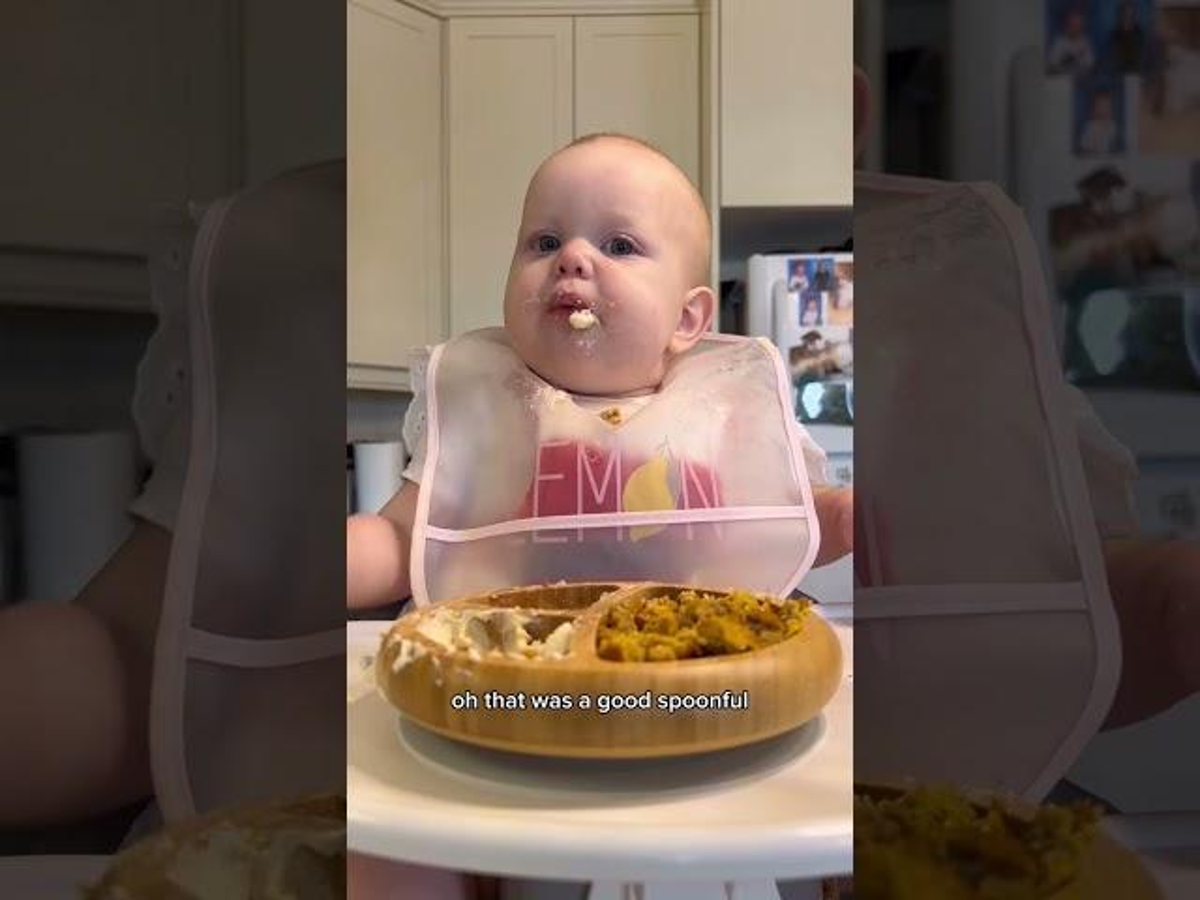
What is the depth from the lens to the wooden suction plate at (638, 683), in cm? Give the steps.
Opposite edges: (374, 668), (844, 668)
Physical size parallel to the image plane ≈ 18.7 cm
Apparent size = 844 − 374 = 470 px
Focal length ≈ 920 px
Distance = focal length × physical size ÷ apparent size = 920 × 18.7 ÷ 470 = 36.6 cm
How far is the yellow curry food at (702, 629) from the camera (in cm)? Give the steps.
Opposite edges: (598, 624), (803, 624)
Physical size parallel to the image plane ≈ 8.9 cm
Apparent size = 803 − 598 = 205 px
Distance = focal length × physical size ÷ apparent size = 920 × 8.9 ÷ 205 = 39.9 cm
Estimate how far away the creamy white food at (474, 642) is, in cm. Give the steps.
Opposite edges: (396, 640), (575, 630)
Physical size parallel to the image plane ≈ 7.9 cm
Apparent size = √((575 − 396)² + (640 − 630)²) = 179 px
Distance = focal length × physical size ÷ apparent size = 920 × 7.9 ÷ 179 = 40.6 cm
